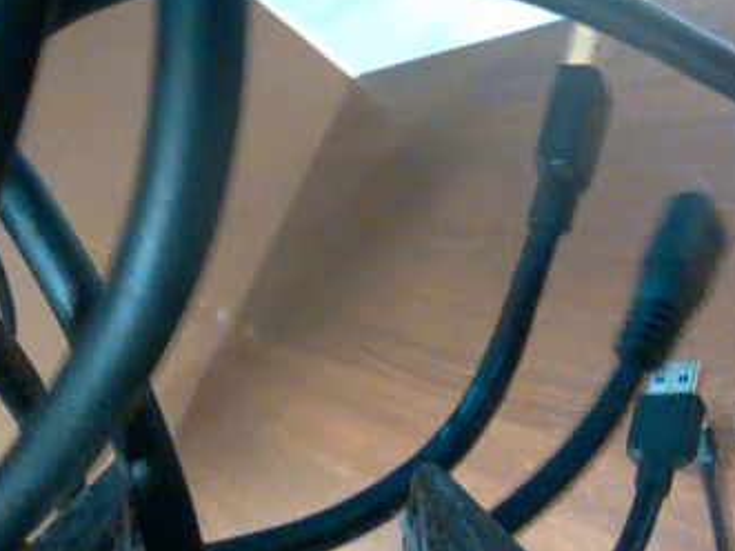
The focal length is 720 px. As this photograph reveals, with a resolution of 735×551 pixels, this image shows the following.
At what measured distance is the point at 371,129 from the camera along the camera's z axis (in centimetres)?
98.3

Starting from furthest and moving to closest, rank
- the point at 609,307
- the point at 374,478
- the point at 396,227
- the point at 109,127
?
the point at 109,127
the point at 396,227
the point at 374,478
the point at 609,307

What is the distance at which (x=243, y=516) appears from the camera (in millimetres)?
782

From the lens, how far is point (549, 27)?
0.800m

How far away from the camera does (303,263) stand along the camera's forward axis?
0.951 metres

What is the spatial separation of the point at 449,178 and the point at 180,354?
44.8 centimetres

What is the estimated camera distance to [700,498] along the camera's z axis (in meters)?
0.464

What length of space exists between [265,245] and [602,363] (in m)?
0.592

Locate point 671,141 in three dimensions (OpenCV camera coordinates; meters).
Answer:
(0.243, -0.109, 0.607)

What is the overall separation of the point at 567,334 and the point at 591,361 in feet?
0.112

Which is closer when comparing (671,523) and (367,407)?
(671,523)

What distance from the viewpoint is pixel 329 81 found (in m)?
1.085

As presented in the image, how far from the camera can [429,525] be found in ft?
0.281

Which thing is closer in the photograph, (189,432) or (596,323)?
(596,323)

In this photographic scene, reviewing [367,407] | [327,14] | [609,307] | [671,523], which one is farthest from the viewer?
[327,14]

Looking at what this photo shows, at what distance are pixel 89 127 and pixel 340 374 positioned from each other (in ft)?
1.487

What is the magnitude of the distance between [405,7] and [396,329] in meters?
0.412

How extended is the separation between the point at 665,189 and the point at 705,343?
14.0 centimetres

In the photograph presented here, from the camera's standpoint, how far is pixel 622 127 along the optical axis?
65.2 centimetres

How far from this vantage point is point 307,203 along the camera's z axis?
1021mm

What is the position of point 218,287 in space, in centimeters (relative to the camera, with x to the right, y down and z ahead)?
(-21.2, 1.7, 100.7)

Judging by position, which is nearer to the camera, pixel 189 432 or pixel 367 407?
pixel 367 407

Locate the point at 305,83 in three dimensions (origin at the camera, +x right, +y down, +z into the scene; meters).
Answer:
(-0.094, -0.287, 1.062)
